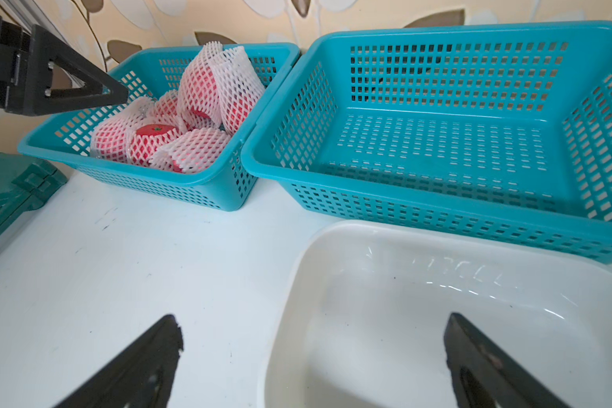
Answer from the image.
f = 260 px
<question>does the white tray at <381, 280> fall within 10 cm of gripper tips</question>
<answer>nope</answer>
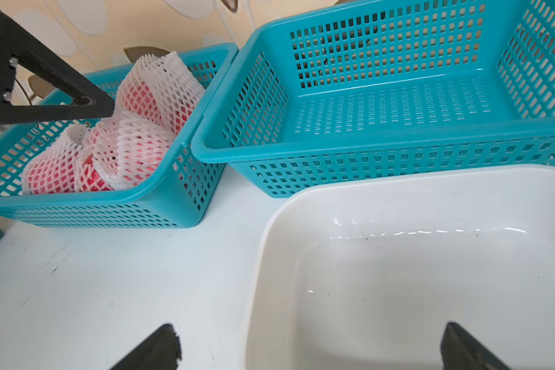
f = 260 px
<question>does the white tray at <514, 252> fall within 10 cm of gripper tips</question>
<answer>nope</answer>
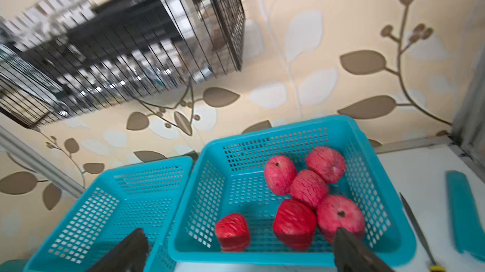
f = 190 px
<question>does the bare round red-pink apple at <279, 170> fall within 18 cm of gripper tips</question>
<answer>nope</answer>
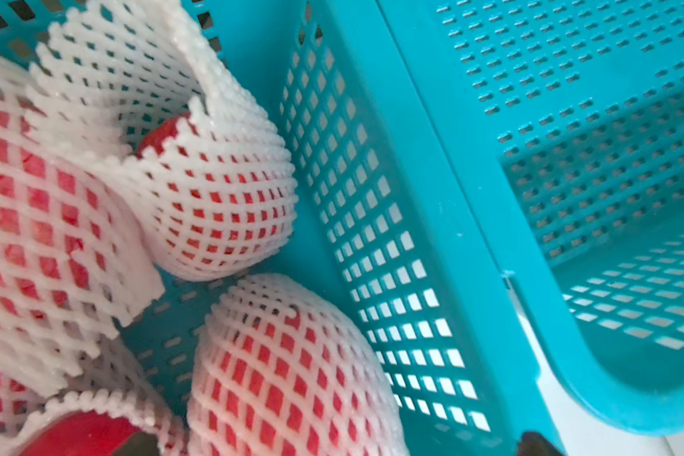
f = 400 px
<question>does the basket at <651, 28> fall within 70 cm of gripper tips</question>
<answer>yep</answer>
